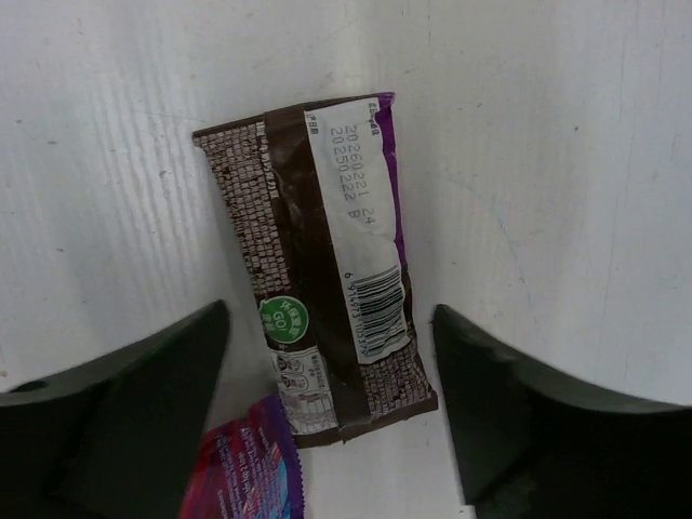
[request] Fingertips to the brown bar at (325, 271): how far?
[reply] about 1.0 in
